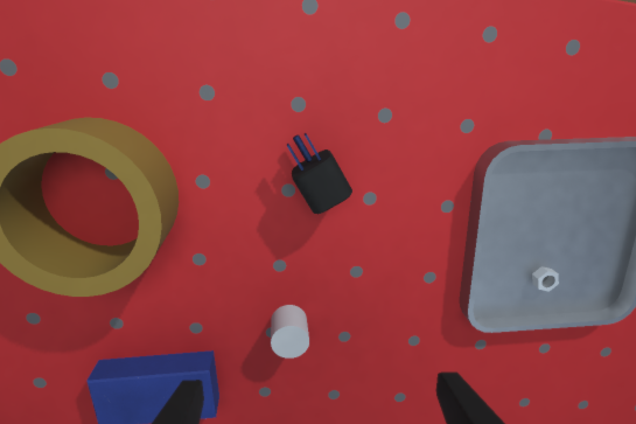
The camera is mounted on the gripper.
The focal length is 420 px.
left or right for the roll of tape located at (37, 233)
Left, judging by the image.
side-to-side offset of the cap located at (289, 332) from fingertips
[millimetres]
13 mm to the left to line up with the cap located at (289, 332).
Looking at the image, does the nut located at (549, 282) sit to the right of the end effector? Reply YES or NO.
YES
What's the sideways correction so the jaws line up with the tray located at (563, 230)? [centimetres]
My estimate is 19.5 cm to the right.
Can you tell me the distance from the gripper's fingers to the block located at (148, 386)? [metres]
Estimated at 0.235 m.
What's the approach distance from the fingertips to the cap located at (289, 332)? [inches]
6.2 in in the pointing direction.
